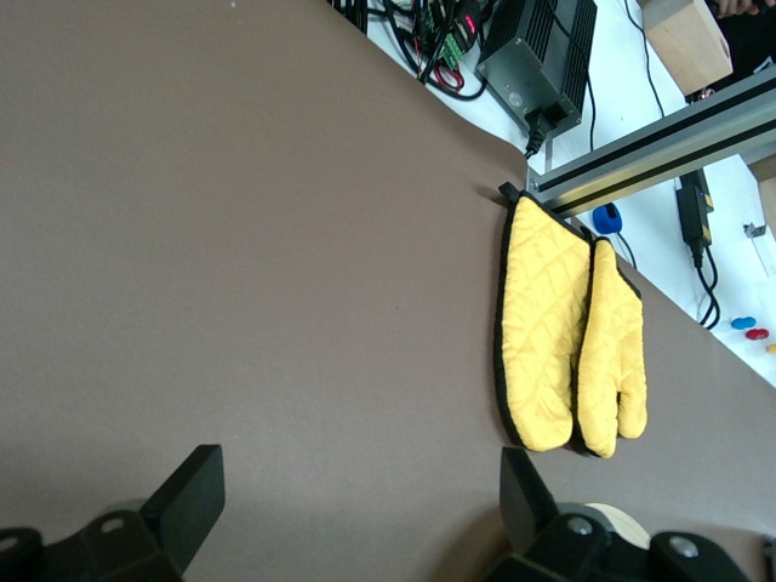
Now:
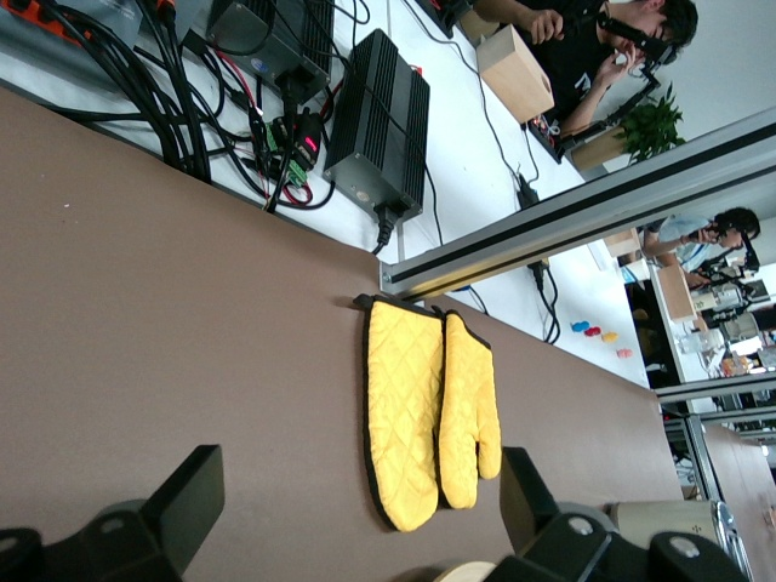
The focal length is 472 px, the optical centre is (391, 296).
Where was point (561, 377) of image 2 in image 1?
[717, 369]
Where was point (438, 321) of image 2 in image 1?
[586, 245]
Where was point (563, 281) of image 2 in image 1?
[724, 269]
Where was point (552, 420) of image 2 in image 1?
[703, 410]
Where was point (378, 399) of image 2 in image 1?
[516, 298]
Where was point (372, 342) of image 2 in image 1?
[515, 237]
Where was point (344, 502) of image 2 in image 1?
[467, 395]
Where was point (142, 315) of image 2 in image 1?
[288, 128]
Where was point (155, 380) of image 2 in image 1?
[292, 192]
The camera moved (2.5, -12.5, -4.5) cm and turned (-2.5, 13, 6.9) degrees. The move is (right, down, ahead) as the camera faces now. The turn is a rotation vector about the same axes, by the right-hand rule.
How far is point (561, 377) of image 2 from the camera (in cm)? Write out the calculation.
Match in image 1: (717, 369)
Lens distortion: small
Without the rotation = (717, 369) rotated by (2.5, -13, -6.9) degrees = (582, 312)
Disparity in y = 312 − 377 = -65 px
Pixels from centre = 312 − 296 = 16 px
Depth = (focal length × move down − pixels from centre × move ahead) ÷ disparity = (472 × (-12.5) − 16 × (-4.5)) ÷ (-65) = (-5900 − (-72)) ÷ (-65) = -5828 ÷ (-65) = 89.7 cm
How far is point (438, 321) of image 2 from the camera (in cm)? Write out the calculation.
Match in image 1: (586, 245)
Lens distortion: small
Without the rotation = (586, 245) rotated by (2.5, -13, -6.9) degrees = (462, 212)
Disparity in y = 212 − 321 = -109 px
Pixels from centre = 212 − 296 = -84 px
Depth = (focal length × move down − pixels from centre × move ahead) ÷ disparity = (472 × (-12.5) − (-84) × (-4.5)) ÷ (-109) = (-5900 − 378) ÷ (-109) = -6278 ÷ (-109) = 57.6 cm
